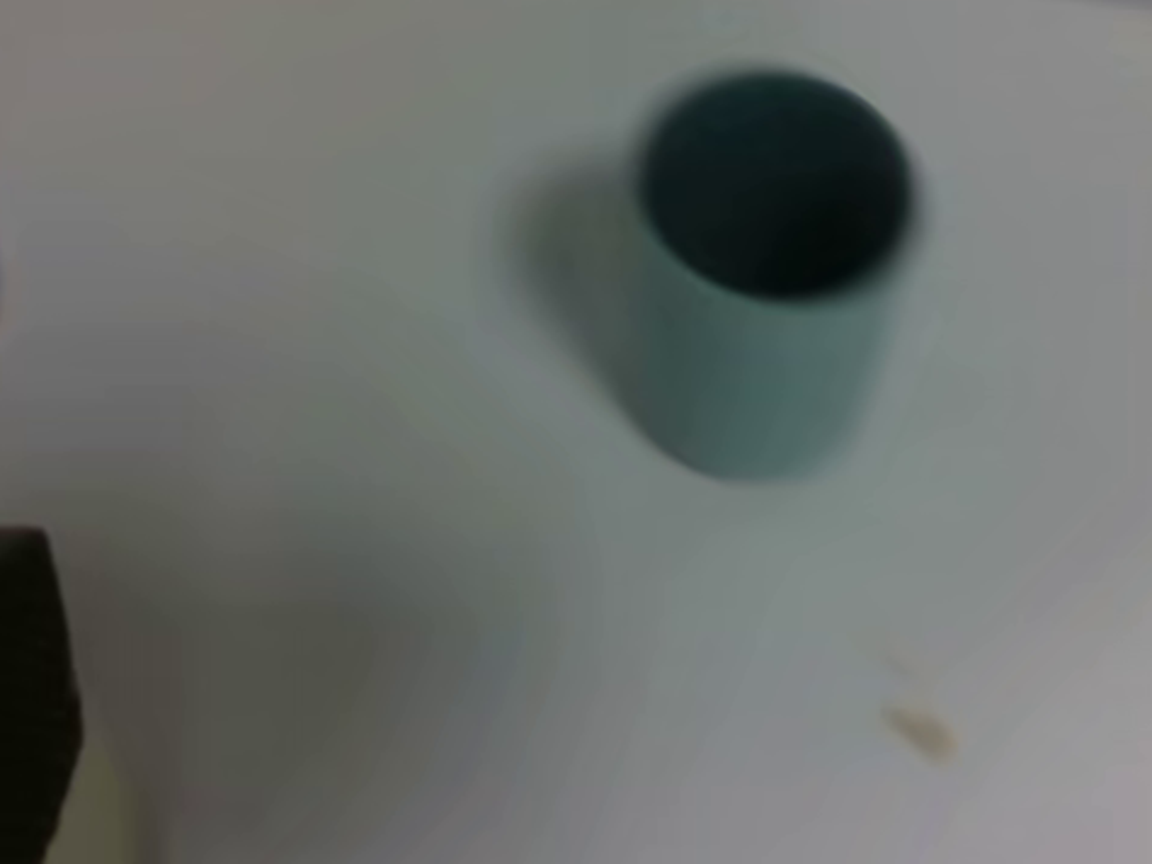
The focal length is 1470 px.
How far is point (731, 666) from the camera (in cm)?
37.8
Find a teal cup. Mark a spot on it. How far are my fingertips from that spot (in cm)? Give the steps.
Where the fingertips would meet: at (683, 651), depth ≈ 12.0 cm
Teal cup: at (774, 183), depth ≈ 38.2 cm
Ahead = object depth - fingertip depth = 38.2 - 12.0 = 26.2 cm
Right of the fingertips ≈ 2.9 cm
Down from the fingertips ≈ -5.6 cm
Total distance = sqrt(ahead^2 + right^2 + down^2) = sqrt(26.2^2 + 2.9^2 + (-5.6)^2) = 26.9 cm
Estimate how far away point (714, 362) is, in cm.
34.6
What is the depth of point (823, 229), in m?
0.381
